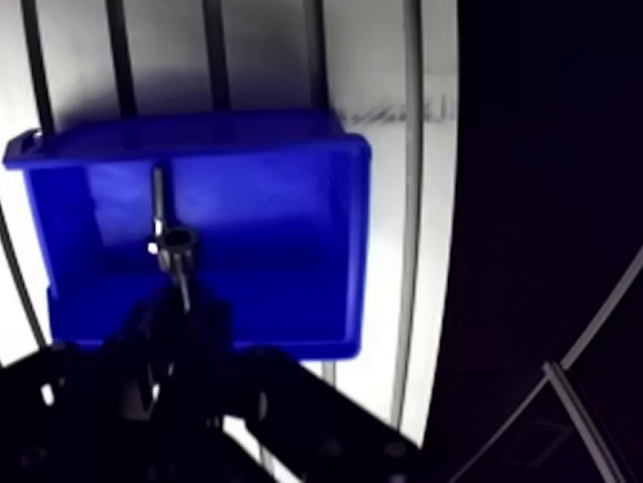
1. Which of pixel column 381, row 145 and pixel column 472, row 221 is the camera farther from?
pixel column 472, row 221
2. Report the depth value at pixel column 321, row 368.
32.3 cm
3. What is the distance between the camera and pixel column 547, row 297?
142.7 cm
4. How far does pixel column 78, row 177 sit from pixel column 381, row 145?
16.5 cm
